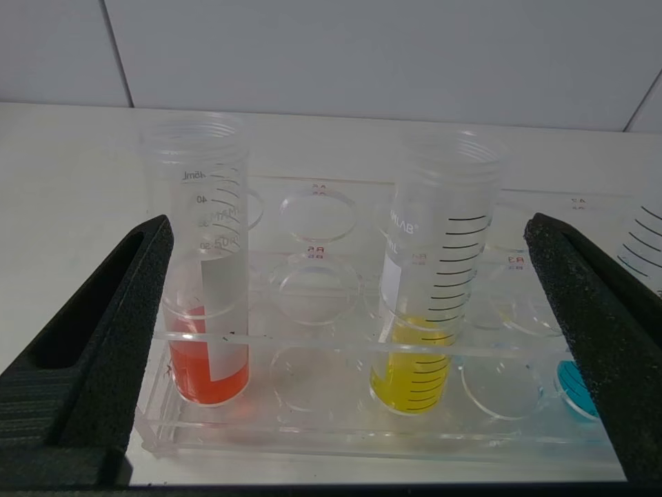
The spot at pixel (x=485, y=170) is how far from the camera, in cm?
About 31.1 centimeters.
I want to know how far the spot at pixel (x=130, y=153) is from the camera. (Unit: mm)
About 308 millimeters.
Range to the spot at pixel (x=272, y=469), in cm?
About 18.0 centimeters.
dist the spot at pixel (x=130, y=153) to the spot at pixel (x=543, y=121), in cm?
About 32.3 centimeters.
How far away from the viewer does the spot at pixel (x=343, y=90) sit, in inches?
About 13.5 inches.
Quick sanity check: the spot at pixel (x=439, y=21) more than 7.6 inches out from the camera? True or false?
True.
